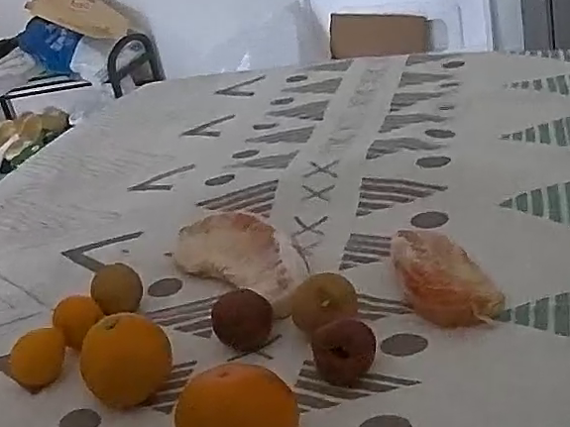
Which is longer in reality, the orange seen at <236, 415> or the brown fruit seen at <341, 348>? Answer: orange
Which horizontal direction in the frame leads the orange seen at <236, 415> to the brown fruit seen at <341, 348>? Answer: right
Toward the brown fruit seen at <341, 348>, does the orange seen at <236, 415> need to move up or down in the image? Answer: up
